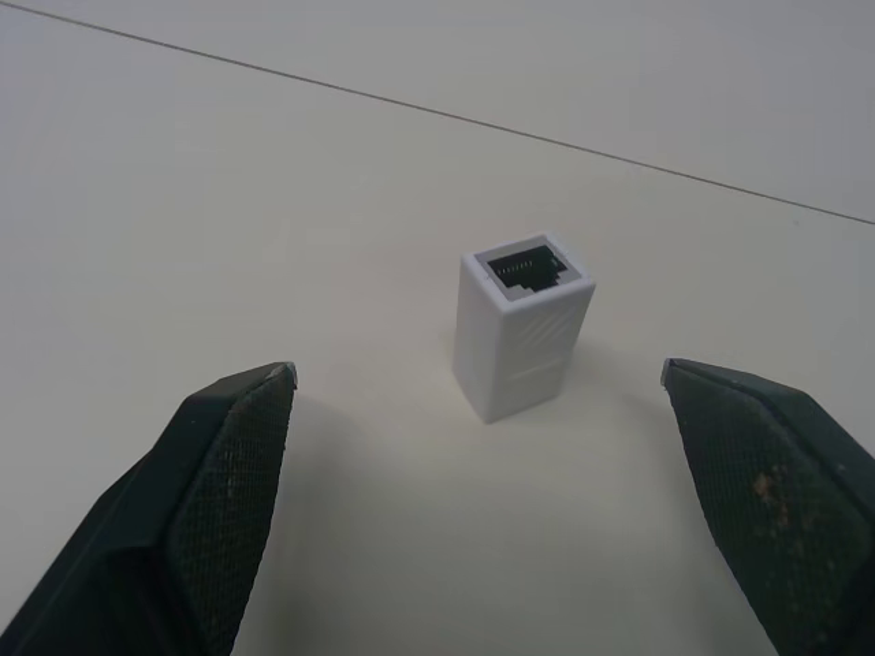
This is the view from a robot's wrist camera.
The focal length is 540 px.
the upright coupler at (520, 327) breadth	26 millimeters
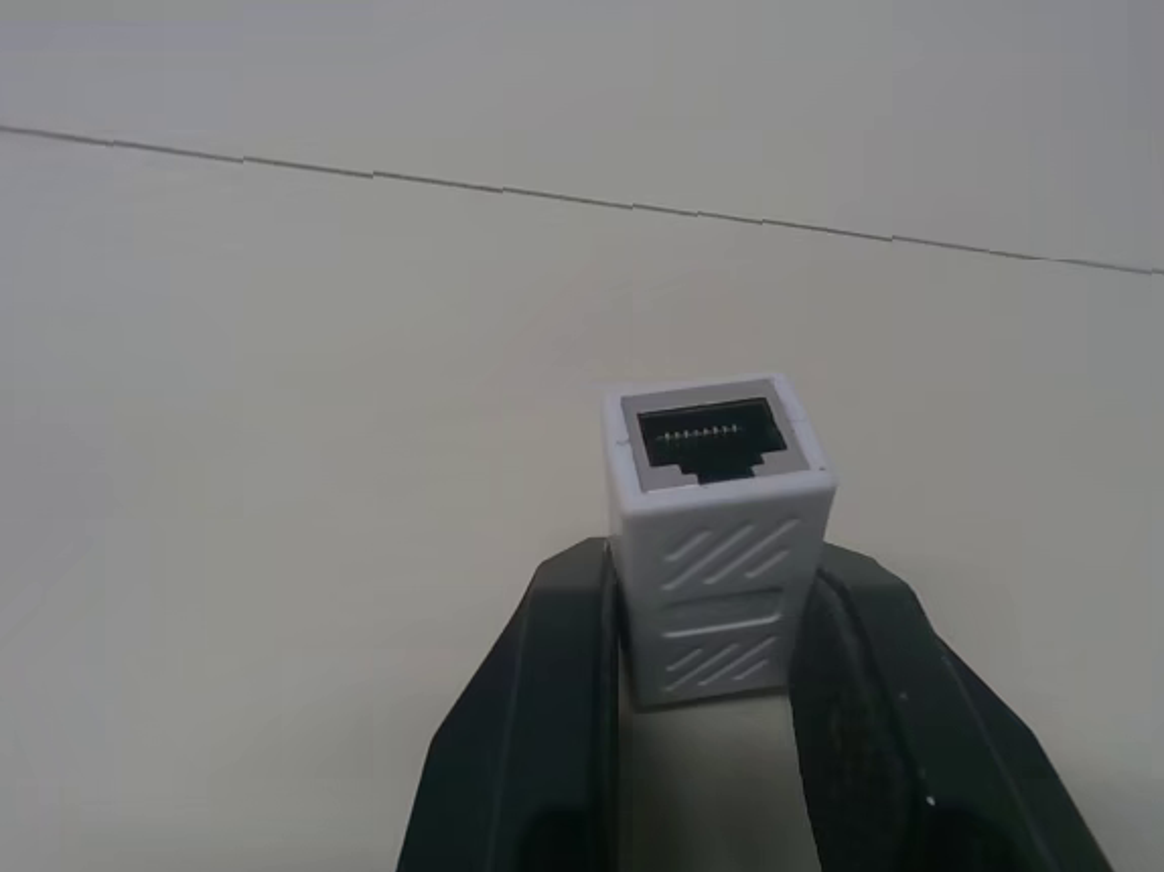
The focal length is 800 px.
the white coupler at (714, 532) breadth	21 millimeters
